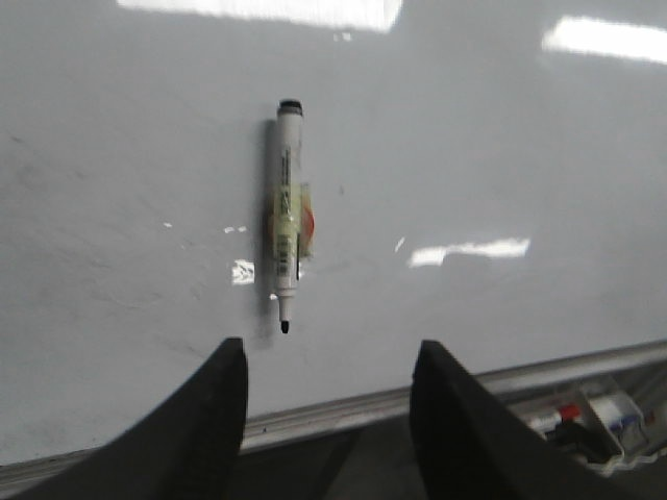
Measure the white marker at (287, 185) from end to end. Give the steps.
True size ≈ 13.6 cm
Edge pixels: (287, 100), (287, 330)
Size in the image = 330 - 100 = 230 px
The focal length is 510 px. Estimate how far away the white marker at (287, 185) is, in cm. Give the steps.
Depth = focal length · true size / size in the image = 510 · 13.6 / 230 = 30.2 cm
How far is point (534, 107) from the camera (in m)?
0.400
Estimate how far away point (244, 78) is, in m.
0.299
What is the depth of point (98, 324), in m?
0.264
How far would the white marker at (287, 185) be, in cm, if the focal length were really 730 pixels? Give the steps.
Depth = focal length · true size / size in the image = 730 · 13.6 / 230 = 43.2 cm
